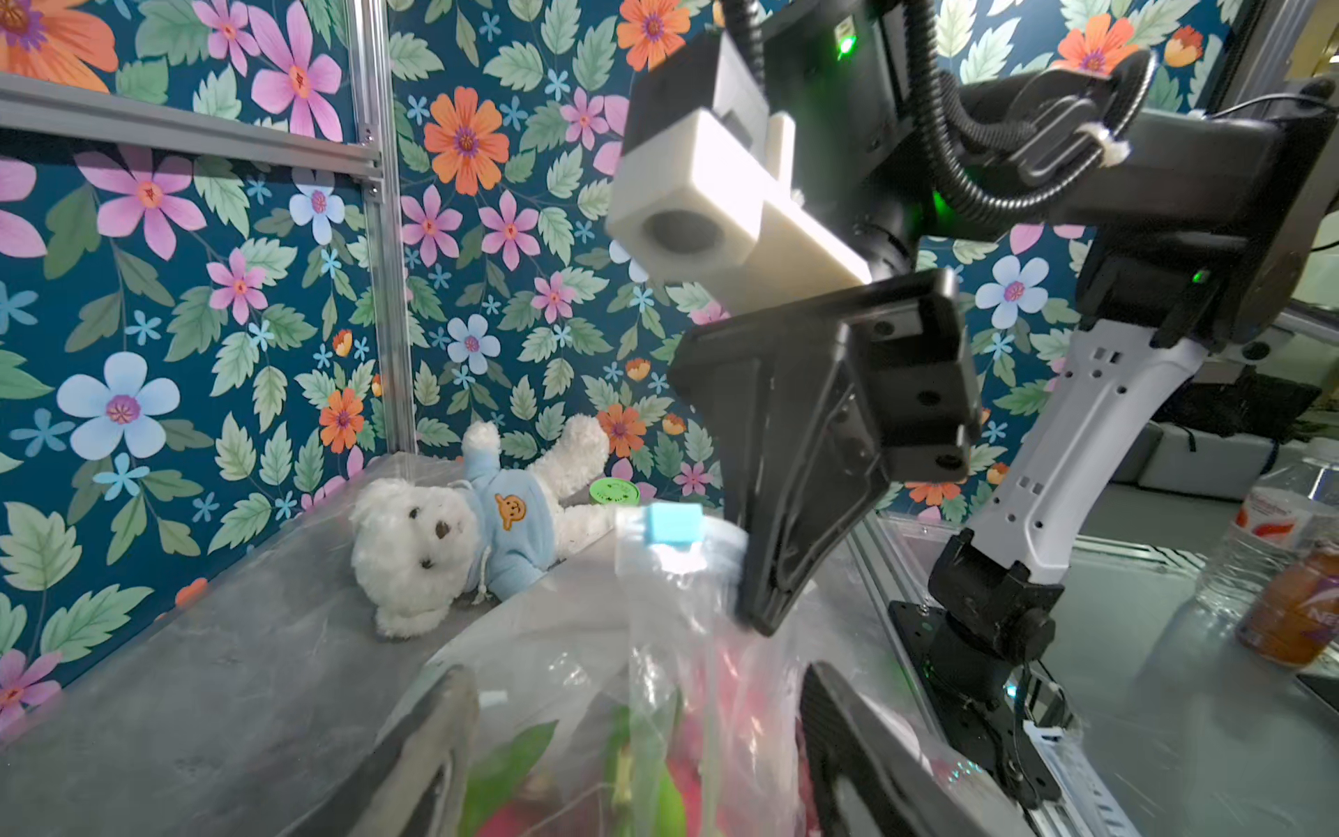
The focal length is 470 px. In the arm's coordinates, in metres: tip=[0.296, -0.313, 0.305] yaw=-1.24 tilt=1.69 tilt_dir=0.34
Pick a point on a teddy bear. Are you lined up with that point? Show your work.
Teddy bear: pixel (481, 533)
Spot straight below the gripper: below the picture
Error right in the picture ≈ -0.154 m
Error up in the picture ≈ 0.335 m
Picture right, in the arm's axes = (cos(yaw), sin(yaw)) = (cos(-1.24), sin(-1.24)) = (0.325, -0.946)
Picture up, in the arm's axes = (-sin(yaw), cos(yaw)) = (0.946, 0.325)
Move = error right * picture right + error up * picture up = -0.154 * (0.325, -0.946) + 0.335 * (0.946, 0.325) = (0.267, 0.255) m
New position = tip + move = (0.296, -0.313) + (0.267, 0.255) = (0.563, -0.058) m
Distance to move = sqrt(0.267^2 + 0.255^2) = 0.369 m
Lined up (within 0.02 m)? 0.369 >= 0.02, so no
